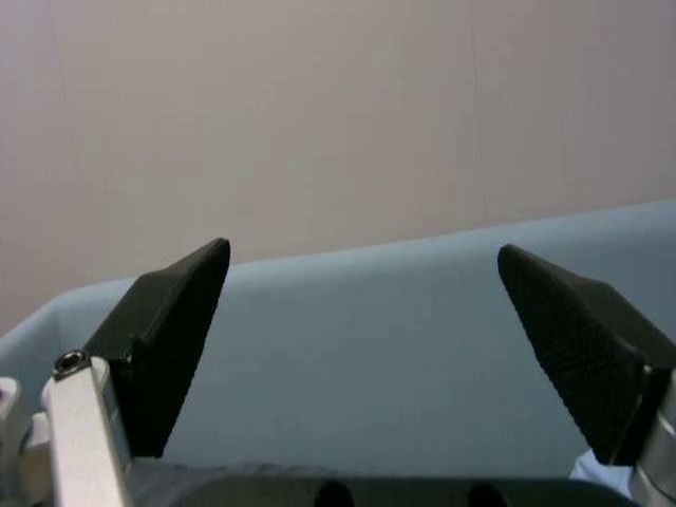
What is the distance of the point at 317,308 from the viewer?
1.440 feet

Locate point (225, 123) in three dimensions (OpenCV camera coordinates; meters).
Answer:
(-0.179, -0.162, 0.557)

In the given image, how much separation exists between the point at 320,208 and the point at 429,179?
0.559 feet

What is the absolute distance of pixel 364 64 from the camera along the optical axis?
510 millimetres

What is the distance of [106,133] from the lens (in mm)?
595

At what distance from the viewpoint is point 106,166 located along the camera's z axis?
1.977 feet

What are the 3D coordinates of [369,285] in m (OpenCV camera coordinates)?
(0.042, 0.028, 0.423)

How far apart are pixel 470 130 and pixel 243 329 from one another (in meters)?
0.385

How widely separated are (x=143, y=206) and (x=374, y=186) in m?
0.409

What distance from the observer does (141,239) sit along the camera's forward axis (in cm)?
62.0

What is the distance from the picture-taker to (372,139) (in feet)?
1.702

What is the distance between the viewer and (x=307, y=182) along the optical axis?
545mm

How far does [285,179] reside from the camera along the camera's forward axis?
0.550 metres

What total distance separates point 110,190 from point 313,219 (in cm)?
37.5

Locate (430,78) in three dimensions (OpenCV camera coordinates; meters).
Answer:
(0.138, -0.193, 0.496)

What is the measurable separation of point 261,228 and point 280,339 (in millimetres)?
171

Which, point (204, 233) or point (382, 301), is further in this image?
point (204, 233)

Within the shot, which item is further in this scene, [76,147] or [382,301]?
[76,147]

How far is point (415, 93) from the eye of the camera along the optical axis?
0.501m

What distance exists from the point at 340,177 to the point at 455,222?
0.182m
